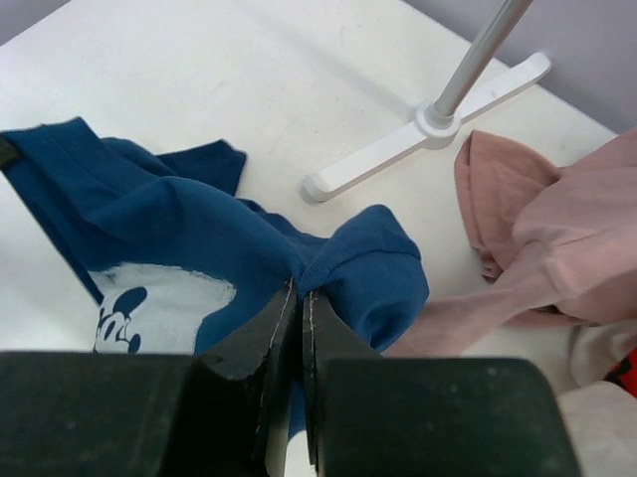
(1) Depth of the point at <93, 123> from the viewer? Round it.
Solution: Around 47 cm.
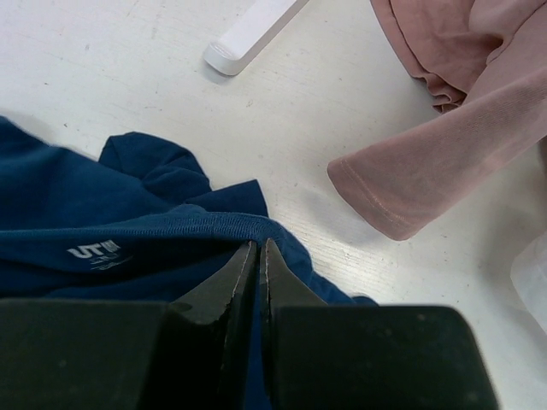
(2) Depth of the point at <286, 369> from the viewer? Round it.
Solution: Around 3 cm.
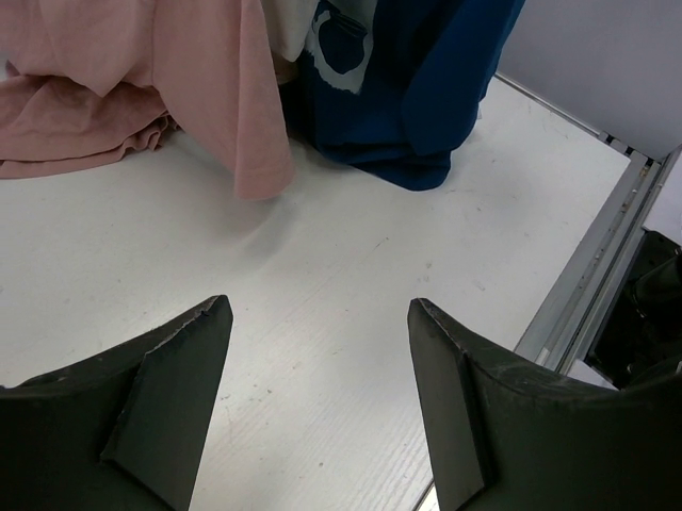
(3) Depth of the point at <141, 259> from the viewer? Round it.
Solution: Around 36 cm.
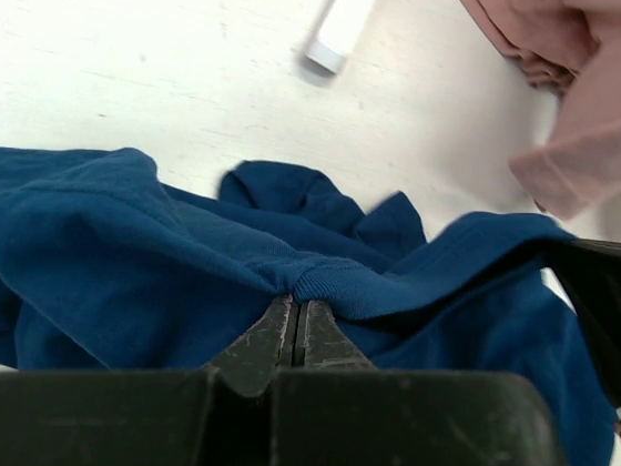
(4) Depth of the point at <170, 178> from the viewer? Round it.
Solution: Around 30 cm.
